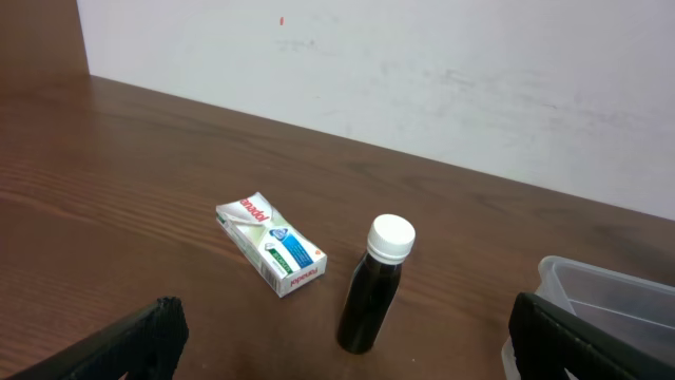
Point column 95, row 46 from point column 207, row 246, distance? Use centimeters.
About 51.8cm.
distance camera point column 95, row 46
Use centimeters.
About 60.7cm.
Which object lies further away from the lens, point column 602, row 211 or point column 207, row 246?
Point column 602, row 211.
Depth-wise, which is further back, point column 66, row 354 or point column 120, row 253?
Point column 120, row 253.
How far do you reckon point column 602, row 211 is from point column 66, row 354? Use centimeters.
About 71.0cm.
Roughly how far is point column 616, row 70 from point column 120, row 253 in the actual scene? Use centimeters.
About 67.1cm.
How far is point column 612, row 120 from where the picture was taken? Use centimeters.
About 52.9cm.
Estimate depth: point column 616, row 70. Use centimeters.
About 49.4cm.
